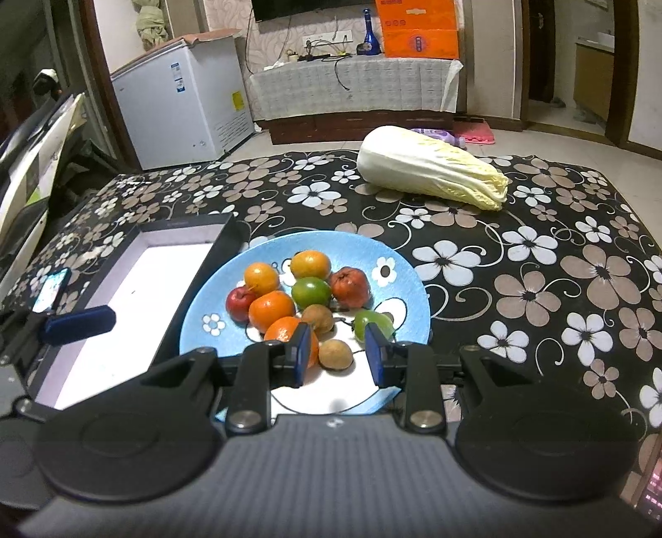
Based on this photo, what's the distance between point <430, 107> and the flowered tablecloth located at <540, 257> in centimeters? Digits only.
152
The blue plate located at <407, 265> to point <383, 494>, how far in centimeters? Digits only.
23
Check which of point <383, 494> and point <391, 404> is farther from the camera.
point <391, 404>
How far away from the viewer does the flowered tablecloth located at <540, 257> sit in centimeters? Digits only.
28
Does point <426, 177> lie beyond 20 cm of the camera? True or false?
True
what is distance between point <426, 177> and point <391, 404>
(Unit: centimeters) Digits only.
28
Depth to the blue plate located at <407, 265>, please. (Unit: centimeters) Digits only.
26
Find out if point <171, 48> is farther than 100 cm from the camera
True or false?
True
